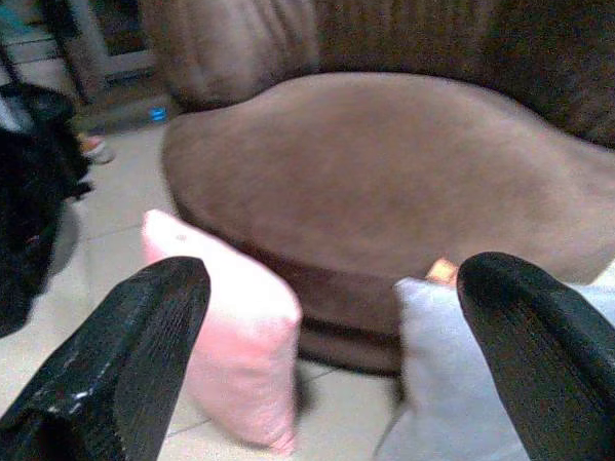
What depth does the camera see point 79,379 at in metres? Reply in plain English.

Roughly 0.058 meters.

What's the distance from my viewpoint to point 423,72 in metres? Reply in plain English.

Depth: 0.857 meters.

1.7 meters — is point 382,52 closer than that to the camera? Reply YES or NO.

YES

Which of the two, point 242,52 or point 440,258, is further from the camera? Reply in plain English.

Point 242,52 is more distant.

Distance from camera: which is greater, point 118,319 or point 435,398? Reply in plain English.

Point 435,398 sits farther back.

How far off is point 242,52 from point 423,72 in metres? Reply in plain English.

Somewhere around 0.371 meters.

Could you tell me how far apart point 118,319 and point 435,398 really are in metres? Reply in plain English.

Around 0.486 meters, point to point.

